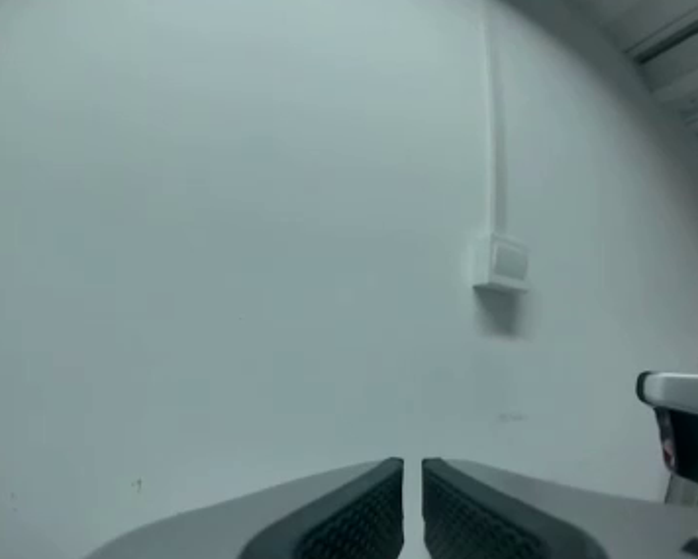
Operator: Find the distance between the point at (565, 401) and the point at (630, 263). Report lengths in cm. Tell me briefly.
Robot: Approximately 45.0 cm.
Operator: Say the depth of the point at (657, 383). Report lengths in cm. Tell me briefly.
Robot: It's about 12.4 cm away.
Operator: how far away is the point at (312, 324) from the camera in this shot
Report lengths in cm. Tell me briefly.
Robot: It's about 39.7 cm away.
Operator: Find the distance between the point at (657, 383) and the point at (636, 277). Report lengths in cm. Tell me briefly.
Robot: Looks like 73.7 cm.
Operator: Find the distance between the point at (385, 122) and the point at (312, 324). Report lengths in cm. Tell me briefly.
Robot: It's about 34.8 cm.
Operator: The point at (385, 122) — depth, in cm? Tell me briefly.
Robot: I'd estimate 47.1 cm.
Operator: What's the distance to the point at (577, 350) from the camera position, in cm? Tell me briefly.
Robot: I'd say 49.2 cm.
